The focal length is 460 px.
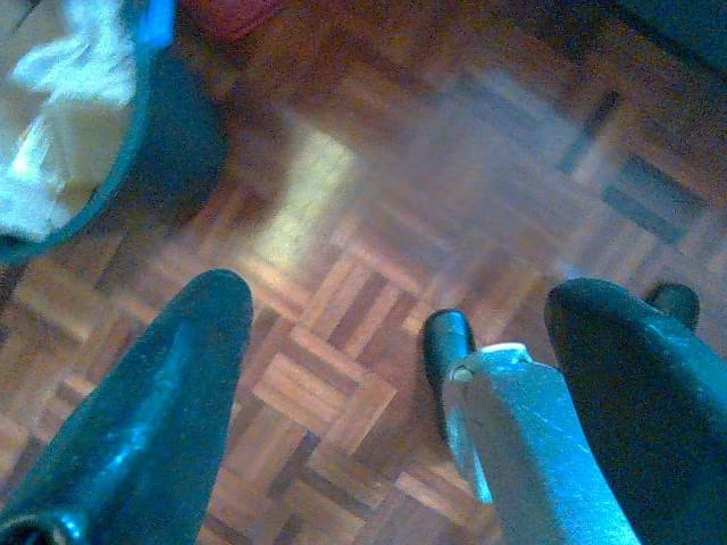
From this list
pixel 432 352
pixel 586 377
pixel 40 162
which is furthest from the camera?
pixel 432 352

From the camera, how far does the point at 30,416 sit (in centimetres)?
66.5

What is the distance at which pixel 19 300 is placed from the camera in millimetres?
654

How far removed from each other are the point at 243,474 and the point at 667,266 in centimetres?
64.9

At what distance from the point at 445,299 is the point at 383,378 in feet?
0.456

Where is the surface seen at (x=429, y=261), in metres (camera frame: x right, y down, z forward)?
(0.081, -0.015, 0.627)

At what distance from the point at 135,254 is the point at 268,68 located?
313mm

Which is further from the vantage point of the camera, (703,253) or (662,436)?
(703,253)

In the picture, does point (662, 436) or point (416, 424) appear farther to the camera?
point (416, 424)

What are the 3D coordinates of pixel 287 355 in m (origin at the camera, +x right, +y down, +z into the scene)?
(-0.113, 0.115, 0.644)

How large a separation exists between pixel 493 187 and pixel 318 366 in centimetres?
33.8

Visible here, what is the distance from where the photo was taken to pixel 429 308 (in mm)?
630

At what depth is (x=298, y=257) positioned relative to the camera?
63.0 cm

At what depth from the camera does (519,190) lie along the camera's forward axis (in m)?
0.613

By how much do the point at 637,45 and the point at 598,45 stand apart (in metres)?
0.049

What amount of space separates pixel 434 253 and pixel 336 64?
282 millimetres

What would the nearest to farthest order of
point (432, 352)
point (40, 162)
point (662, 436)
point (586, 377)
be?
point (662, 436) → point (586, 377) → point (40, 162) → point (432, 352)

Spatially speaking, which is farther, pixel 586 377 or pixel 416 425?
pixel 416 425

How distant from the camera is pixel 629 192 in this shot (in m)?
0.611

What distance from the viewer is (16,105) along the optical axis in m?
0.426

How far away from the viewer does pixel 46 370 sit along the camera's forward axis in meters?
0.660

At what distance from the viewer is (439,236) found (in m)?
0.624

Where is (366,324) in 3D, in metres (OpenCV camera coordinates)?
(-0.004, 0.070, 0.636)
